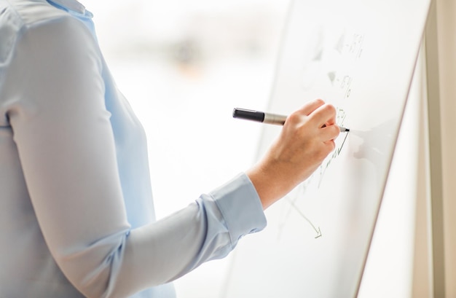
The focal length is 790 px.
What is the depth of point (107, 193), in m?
0.831
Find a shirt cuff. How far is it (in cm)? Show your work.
Location: (240, 207)
Edges: (232, 178), (247, 234)
Span in pixels = √((247 − 232)² + (234 − 178)²) = 58 px
True span ≈ 6.6 cm
Distance from the camera = focal length × true span / span in pixels = 790 × 6.6 / 58 = 89.9 cm
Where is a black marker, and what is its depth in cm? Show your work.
Location: (264, 116)
Edges: (233, 112), (348, 130)
Span in pixels = √((348 − 233)² + (130 − 112)²) = 116 px
True span ≈ 14.6 cm
Distance from the camera = focal length × true span / span in pixels = 790 × 14.6 / 116 = 99.4 cm
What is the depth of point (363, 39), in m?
1.032
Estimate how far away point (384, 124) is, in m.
0.943
